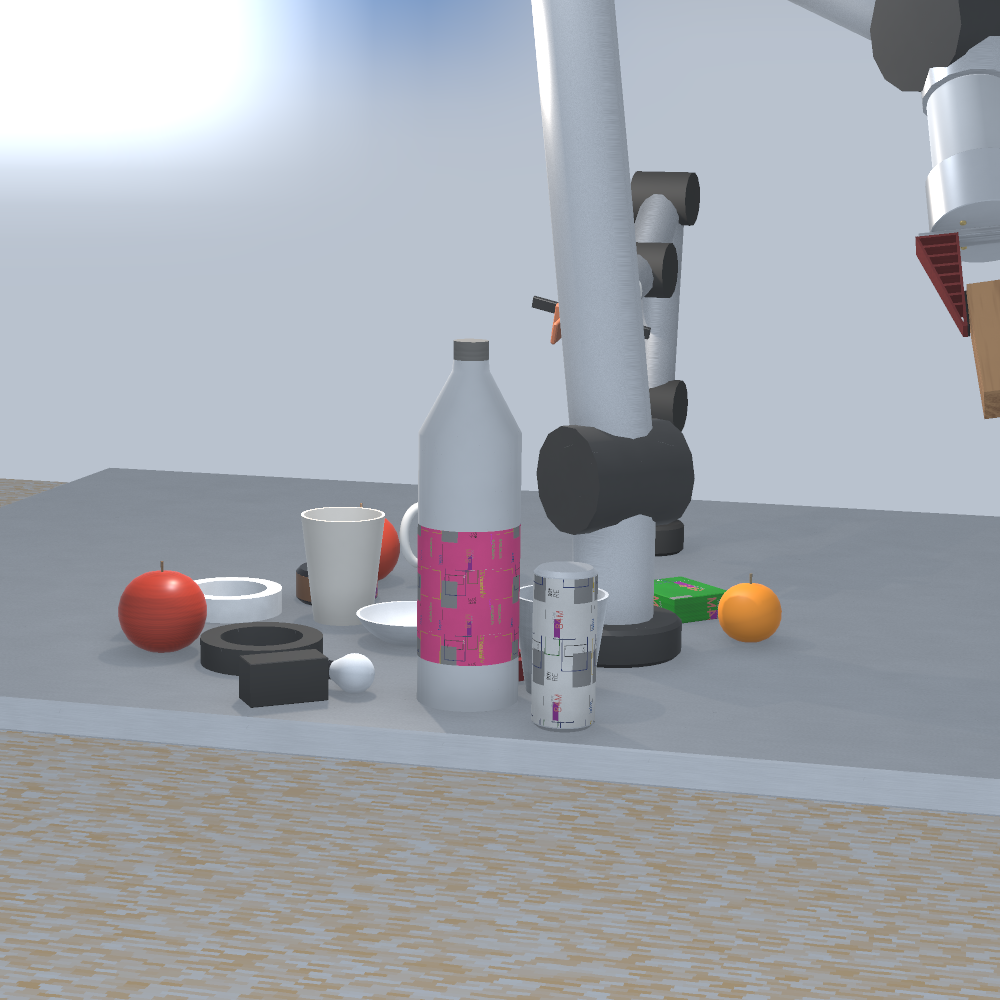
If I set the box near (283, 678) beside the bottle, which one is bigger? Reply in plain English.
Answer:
In reality, between the box near (283, 678) and the bottle, the bigger object is the bottle.
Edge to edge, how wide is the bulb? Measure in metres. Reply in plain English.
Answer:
The bulb is approximately 0.04 m in width.
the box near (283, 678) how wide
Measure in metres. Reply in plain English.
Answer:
The box near (283, 678) is approximately 0.04 m in width.
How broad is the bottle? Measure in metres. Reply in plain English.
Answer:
The real-world width of the bottle is close to 0.09 m.
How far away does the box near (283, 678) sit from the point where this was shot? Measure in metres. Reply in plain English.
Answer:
By my estimate, the box near (283, 678) is 1.82 m from the camera.
